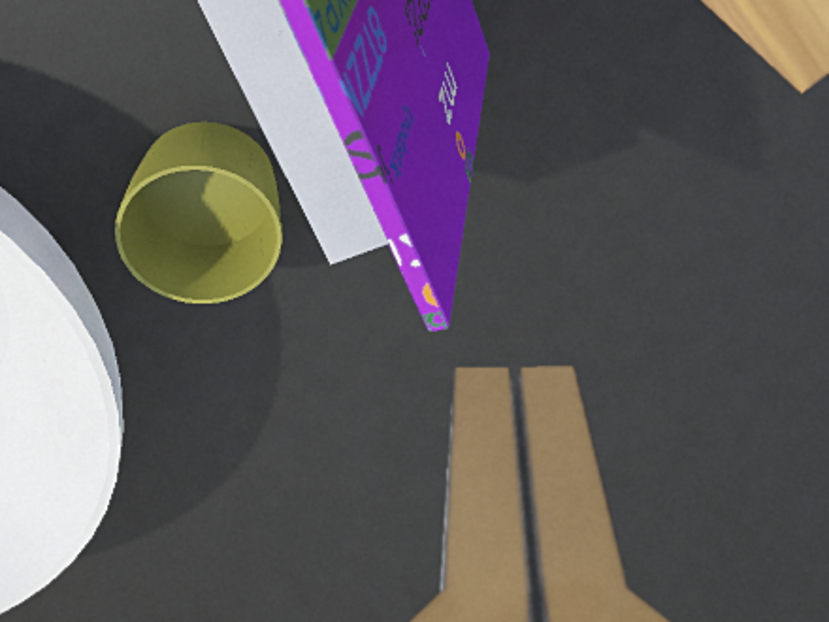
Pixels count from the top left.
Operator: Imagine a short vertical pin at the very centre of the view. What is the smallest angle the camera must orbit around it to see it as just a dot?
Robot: 37°
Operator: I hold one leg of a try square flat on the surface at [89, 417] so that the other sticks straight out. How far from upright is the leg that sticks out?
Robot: 54°
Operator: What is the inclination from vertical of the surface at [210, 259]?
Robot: 5°
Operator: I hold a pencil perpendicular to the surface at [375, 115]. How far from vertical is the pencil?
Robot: 76°
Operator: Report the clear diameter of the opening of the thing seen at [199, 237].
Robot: 52 millimeters
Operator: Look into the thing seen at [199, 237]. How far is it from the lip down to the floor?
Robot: 32 millimeters
